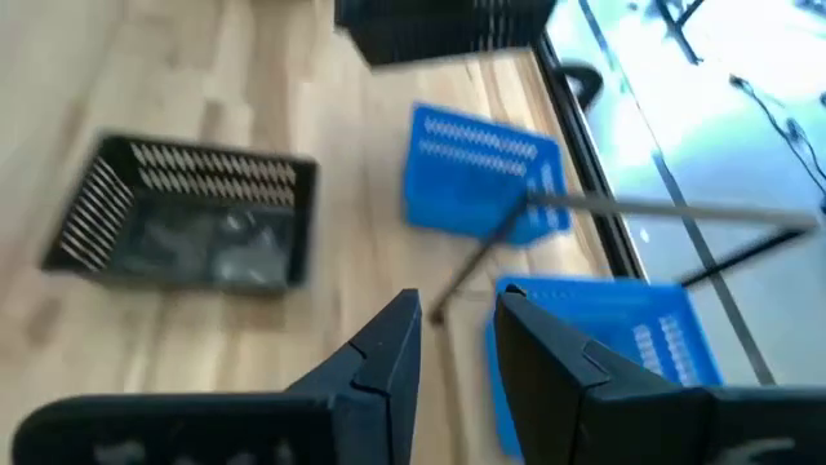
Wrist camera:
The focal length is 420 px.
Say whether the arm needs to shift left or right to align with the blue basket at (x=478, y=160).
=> Looks like right.
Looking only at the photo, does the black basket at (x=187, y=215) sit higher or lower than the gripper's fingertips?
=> In the photo, the black basket at (x=187, y=215) appears higher than the gripper's fingertips.
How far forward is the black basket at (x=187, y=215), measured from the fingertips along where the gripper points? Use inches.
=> That'd be 8.9 inches.
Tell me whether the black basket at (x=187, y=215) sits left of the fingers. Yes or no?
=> yes
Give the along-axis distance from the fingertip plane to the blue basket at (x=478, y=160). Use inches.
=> 13.7 inches forward.
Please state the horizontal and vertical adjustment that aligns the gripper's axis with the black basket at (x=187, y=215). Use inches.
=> Move 7.9 inches left and 1.9 inches down.
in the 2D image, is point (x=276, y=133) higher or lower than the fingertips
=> In the 2D image, point (x=276, y=133) appears higher than the fingertips.
